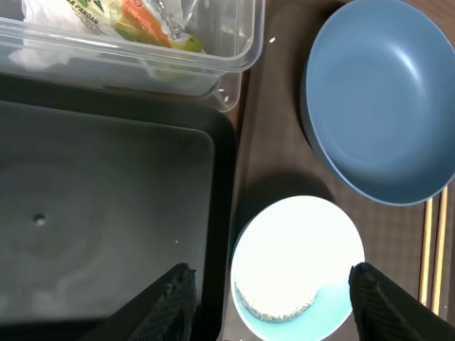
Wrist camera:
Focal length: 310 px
Only counting the approach direction, the black tray @ (100,167) is forward of the fingertip plane by 0.146 m.
Compared with the jaws, the black tray @ (100,167) is off to the left.
